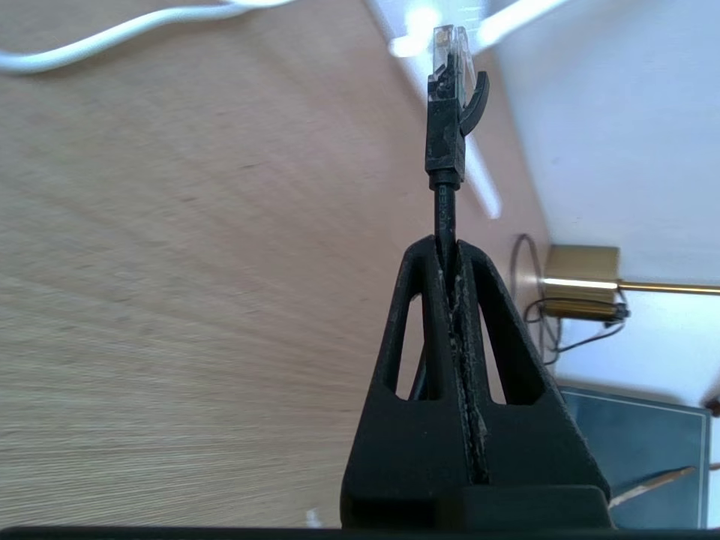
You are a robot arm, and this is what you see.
Depth estimate for the point at (289, 229), please.
Answer:
Estimated at 7 inches.
Depth estimate for the point at (135, 179), please.
Answer:
Estimated at 5 inches.
Depth estimate for the point at (56, 104), please.
Answer:
Estimated at 5 inches.
Depth estimate for the point at (679, 154), please.
Answer:
Estimated at 19 inches.
